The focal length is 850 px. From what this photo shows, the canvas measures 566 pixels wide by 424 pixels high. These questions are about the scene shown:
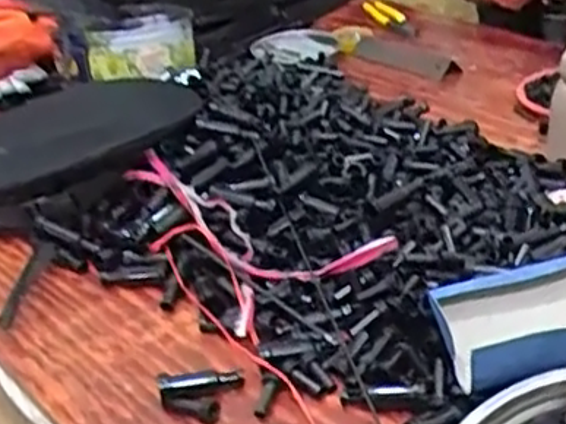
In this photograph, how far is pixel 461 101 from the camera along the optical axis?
48.30 inches

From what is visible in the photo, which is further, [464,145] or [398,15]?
[398,15]

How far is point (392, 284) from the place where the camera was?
714 mm

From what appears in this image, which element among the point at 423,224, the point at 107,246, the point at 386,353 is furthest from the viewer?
the point at 107,246

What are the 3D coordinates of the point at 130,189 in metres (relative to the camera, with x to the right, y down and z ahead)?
(-0.161, -0.023, 0.944)

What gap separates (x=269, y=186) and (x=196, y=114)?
0.165 metres

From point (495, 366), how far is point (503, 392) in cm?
2.1

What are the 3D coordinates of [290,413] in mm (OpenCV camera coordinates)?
(6, 157, 661)

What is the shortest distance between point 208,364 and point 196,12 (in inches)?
35.32

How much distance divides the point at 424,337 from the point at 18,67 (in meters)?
0.931

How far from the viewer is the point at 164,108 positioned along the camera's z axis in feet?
3.284

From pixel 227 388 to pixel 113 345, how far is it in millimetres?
144

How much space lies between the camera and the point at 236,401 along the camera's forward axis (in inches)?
26.51

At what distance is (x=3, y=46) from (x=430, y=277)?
0.886 metres

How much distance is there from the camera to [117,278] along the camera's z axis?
0.854 metres

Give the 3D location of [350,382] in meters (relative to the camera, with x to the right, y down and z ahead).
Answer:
(0.053, 0.136, 0.670)

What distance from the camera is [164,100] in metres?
0.996

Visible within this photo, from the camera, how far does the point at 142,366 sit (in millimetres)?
746

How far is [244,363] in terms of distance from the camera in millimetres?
703

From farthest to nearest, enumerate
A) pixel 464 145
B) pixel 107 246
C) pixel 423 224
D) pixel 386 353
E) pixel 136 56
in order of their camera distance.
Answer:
pixel 136 56 → pixel 464 145 → pixel 107 246 → pixel 423 224 → pixel 386 353

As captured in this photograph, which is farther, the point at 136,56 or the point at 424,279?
the point at 136,56

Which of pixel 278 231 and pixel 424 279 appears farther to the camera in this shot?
pixel 278 231

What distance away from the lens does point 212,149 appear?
0.927 metres
